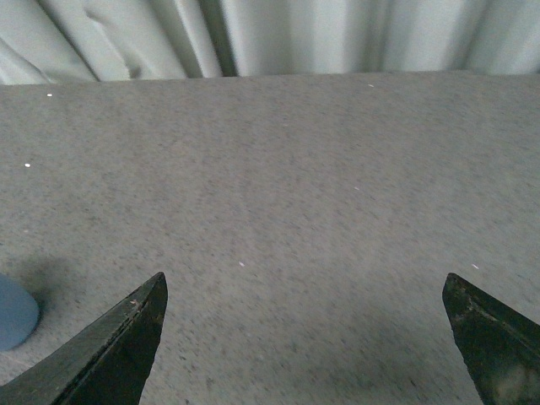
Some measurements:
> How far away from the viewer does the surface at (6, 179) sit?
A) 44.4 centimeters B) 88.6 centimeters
A)
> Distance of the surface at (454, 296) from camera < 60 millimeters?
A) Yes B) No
B)
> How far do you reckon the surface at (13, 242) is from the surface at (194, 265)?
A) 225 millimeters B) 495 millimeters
A)
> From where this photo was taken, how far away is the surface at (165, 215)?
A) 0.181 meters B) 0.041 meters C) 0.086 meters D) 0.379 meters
D)
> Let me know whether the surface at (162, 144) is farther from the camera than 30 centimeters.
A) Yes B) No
A)
